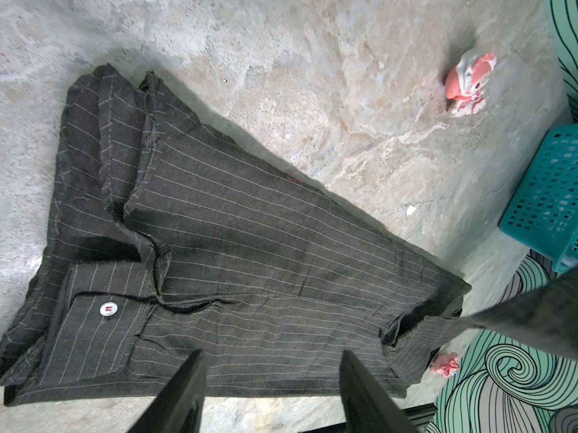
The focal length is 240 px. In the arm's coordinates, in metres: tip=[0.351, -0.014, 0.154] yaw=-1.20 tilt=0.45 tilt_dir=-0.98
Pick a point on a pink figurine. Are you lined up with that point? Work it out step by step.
Pink figurine: at (466, 80)
Going straight down, the gripper lands at: (201, 229)
Error right in the picture ~ 0.287 m
Error up in the picture ~ 0.121 m
Picture right, in the arm's axes = (cos(yaw), sin(yaw)) = (cos(-1.20), sin(-1.20)) = (0.362, -0.932)
Picture up, in the arm's axes = (-sin(yaw), cos(yaw)) = (0.932, 0.362)
Move = error right * picture right + error up * picture up = 0.287 * (0.362, -0.932) + 0.121 * (0.932, 0.362) = (0.217, -0.224) m
Goal = tip + move = (0.351, -0.014) + (0.217, -0.224) = (0.568, -0.238) m
Length of the move = sqrt(0.217**2 + (-0.224)**2) = 0.312 m
Lined up (within 0.02 m)? 0.312 >= 0.02, so no
